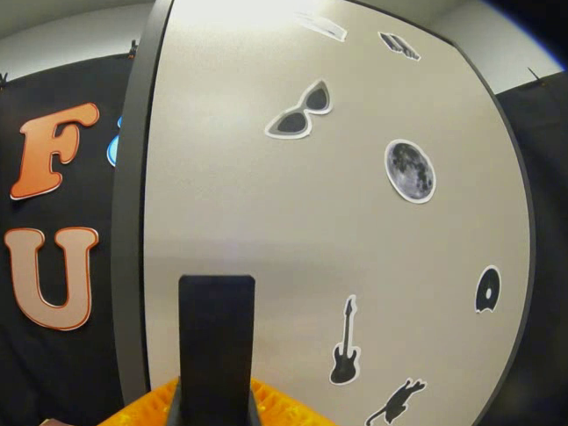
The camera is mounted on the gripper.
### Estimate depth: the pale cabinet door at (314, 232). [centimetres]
15.4

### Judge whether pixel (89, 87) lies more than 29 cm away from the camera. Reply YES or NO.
YES.

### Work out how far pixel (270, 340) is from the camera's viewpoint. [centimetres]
13.8

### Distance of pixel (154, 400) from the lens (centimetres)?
8.8

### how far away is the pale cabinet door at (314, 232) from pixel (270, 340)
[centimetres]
7.0

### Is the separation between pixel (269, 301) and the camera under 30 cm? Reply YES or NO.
YES.

